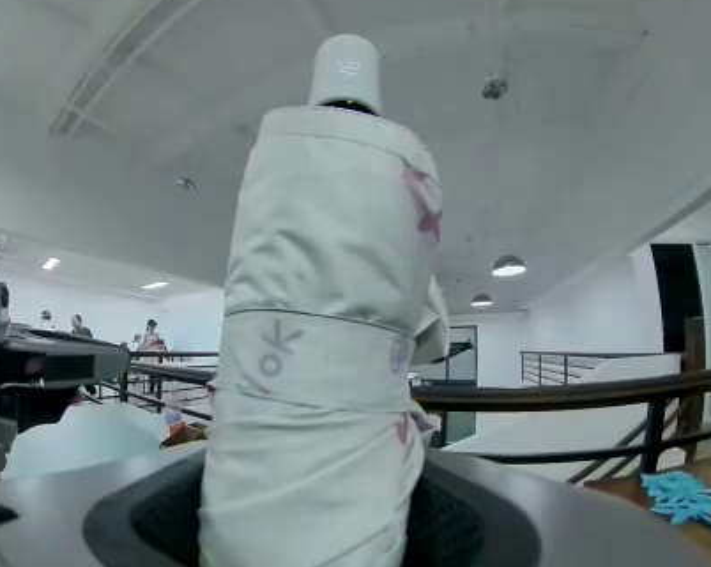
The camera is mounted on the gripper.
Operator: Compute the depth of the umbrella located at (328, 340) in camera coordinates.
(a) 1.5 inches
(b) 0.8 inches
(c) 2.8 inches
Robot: c
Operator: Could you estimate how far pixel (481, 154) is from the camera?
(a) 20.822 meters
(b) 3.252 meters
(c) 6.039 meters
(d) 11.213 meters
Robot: b
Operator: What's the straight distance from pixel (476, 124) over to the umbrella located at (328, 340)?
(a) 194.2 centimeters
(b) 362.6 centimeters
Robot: b
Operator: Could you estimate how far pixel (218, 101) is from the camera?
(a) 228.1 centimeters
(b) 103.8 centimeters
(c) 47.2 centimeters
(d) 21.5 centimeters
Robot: a
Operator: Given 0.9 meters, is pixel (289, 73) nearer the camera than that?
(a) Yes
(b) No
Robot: b
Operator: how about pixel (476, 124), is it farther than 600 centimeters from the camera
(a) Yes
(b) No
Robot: b
